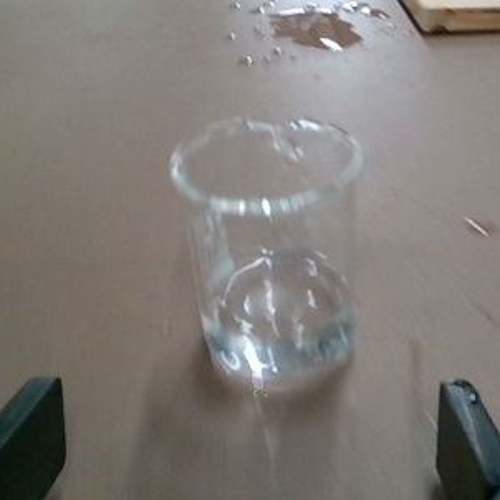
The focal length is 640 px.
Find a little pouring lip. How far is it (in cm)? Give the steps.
Position in the image: (225, 204)
Endpoints: (169, 167), (361, 167)
Span in pixels = 361 − 169 = 192 px
Real span ≈ 7.9 cm
Distance from the camera = focal length × real span / span in pixels = 640 × 7.9 / 192 = 26.3 cm
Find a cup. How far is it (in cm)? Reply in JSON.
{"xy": [267, 187], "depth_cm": 26.6}
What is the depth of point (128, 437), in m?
0.160
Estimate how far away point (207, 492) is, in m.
0.146
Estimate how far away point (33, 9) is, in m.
0.540
